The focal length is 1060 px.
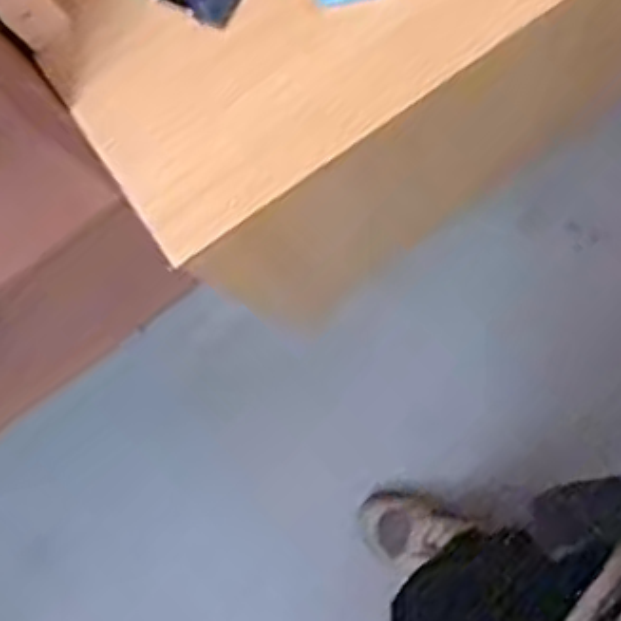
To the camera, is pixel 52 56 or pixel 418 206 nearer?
pixel 52 56

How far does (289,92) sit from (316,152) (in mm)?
54

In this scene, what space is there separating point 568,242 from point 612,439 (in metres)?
0.303

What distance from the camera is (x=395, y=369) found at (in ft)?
5.430

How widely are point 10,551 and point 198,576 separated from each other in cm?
28.1

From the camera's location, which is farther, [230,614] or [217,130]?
[230,614]

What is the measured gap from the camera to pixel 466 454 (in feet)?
5.382

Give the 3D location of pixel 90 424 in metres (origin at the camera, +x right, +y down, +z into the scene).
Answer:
(-0.335, 0.170, 1.690)

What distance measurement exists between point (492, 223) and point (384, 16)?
787 mm

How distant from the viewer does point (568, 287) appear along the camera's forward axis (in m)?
1.561

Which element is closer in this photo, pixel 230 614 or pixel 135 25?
pixel 135 25

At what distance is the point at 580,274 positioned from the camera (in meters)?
1.551

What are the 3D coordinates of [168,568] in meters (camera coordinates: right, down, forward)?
(-0.215, 0.392, 1.713)

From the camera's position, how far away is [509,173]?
154.5 cm

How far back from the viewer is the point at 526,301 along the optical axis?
160.0cm

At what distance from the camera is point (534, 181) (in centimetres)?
153.3

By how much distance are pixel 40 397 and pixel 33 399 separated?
0.012m

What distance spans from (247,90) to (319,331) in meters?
0.861

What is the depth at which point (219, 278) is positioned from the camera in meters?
1.621

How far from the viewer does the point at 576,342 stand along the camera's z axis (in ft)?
5.176

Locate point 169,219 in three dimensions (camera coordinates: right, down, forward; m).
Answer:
(-0.103, -0.069, 0.790)
